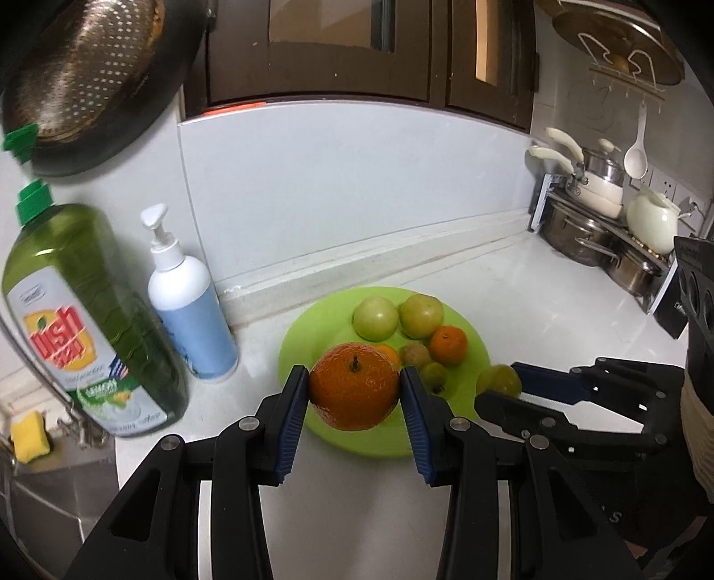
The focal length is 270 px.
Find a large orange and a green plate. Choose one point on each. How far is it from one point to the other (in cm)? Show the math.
Large orange: at (353, 379), depth ~ 10.3 cm
Green plate: at (323, 327), depth ~ 31.2 cm
Difference in the image plane ~ 3.4 cm
Depth difference = 31.2 - 10.3 = 20.9 cm
Straight-line distance = sqrt(difference in the image plane**2 + depth difference**2) = sqrt(3.4**2 + 20.9**2) = 21.2 cm
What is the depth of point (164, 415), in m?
0.20
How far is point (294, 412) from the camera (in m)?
0.09
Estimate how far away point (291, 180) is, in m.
0.28
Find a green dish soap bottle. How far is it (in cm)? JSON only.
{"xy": [132, 373], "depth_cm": 16.1}
